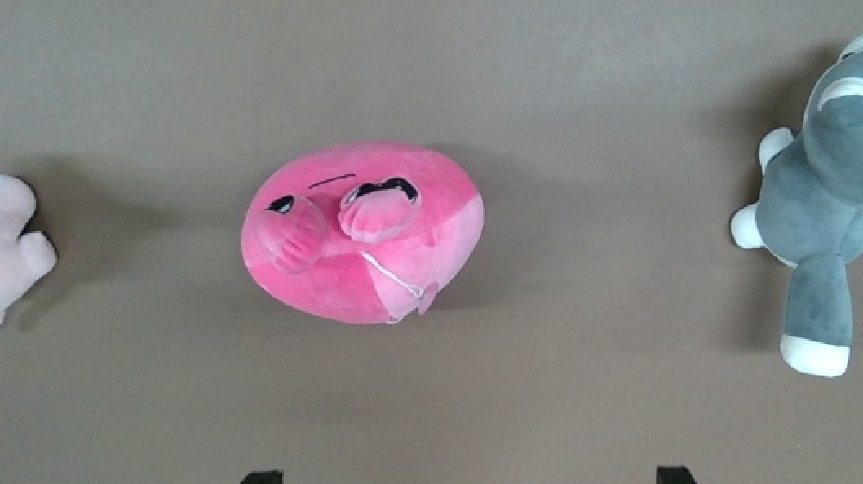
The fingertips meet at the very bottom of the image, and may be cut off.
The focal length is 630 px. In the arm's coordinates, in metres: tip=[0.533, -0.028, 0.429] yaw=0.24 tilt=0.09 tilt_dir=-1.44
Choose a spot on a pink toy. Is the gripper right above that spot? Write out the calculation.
Pink toy: at (358, 230)
Spot straight below the gripper: (500, 220)
Offset right in the picture ≈ -0.085 m
Offset up in the picture ≈ 0.025 m
Picture right, in the arm's axes = (cos(yaw), sin(yaw)) = (cos(0.24), sin(0.24)) = (0.971, 0.238)
Picture up, in the arm's axes = (-sin(yaw), cos(yaw)) = (-0.238, 0.971)
Move = offset right · picture right + offset up · picture up = -0.085 · (0.971, 0.238) + 0.025 · (-0.238, 0.971) = (-0.088, 0.004) m
Target = tip + move = (0.533, -0.028) + (-0.088, 0.004) = (0.445, -0.024) m
Length of the move = √((-0.088)² + 0.004²) = 0.088 m
Lined up (within 0.02 m)? 0.088 ≥ 0.02, so no
